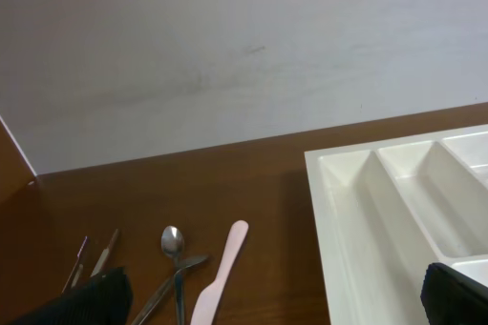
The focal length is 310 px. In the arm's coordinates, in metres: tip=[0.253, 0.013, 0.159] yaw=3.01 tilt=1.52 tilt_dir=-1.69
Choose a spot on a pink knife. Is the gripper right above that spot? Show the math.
Pink knife: pixel (206, 304)
Spot straight below the gripper: below the image
Error right in the image: about -0.099 m
Error up in the image: about 0.133 m
Image right, in the arm's axes = (cos(yaw), sin(yaw)) = (cos(3.01), sin(3.01)) = (-0.991, 0.131)
Image up, in the arm's axes = (-sin(yaw), cos(yaw)) = (-0.131, -0.991)
Move = error right * image right + error up * image up = -0.099 * (-0.991, 0.131) + 0.133 * (-0.131, -0.991) = (0.081, -0.145) m
Goal = tip + move = (0.253, 0.013) + (0.081, -0.145) = (0.334, -0.132) m
Distance to move = sqrt(0.081^2 + (-0.145)^2) = 0.166 m
Lined up (within 0.02 m)? 0.166 >= 0.02, so no
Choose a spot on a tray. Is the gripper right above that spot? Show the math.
Tray: pixel (461, 196)
Spot straight below the gripper: below the image
Error right in the image: about 0.181 m
Error up in the image: about 0.220 m
Image right, in the arm's axes = (cos(yaw), sin(yaw)) = (cos(3.01), sin(3.01)) = (-0.991, 0.131)
Image up, in the arm's axes = (-sin(yaw), cos(yaw)) = (-0.131, -0.991)
Move = error right * image right + error up * image up = 0.181 * (-0.991, 0.131) + 0.220 * (-0.131, -0.991) = (-0.208, -0.194) m
Goal = tip + move = (0.253, 0.013) + (-0.208, -0.194) = (0.045, -0.181) m
Distance to move = sqrt((-0.208)^2 + (-0.194)^2) = 0.284 m
Lined up (within 0.02 m)? 0.284 >= 0.02, so no
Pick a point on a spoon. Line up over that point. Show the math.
Spoon: pixel (173, 241)
Spot straight below the gripper: below the image
Error right in the image: about -0.153 m
Error up in the image: about 0.214 m
Image right, in the arm's axes = (cos(yaw), sin(yaw)) = (cos(3.01), sin(3.01)) = (-0.991, 0.131)
Image up, in the arm's axes = (-sin(yaw), cos(yaw)) = (-0.131, -0.991)
Move = error right * image right + error up * image up = -0.153 * (-0.991, 0.131) + 0.214 * (-0.131, -0.991) = (0.124, -0.232) m
Goal = tip + move = (0.253, 0.013) + (0.124, -0.232) = (0.377, -0.219) m
Distance to move = sqrt(0.124^2 + (-0.232)^2) = 0.263 m
Lined up already (within 0.02 m)? 0.263 >= 0.02, so no
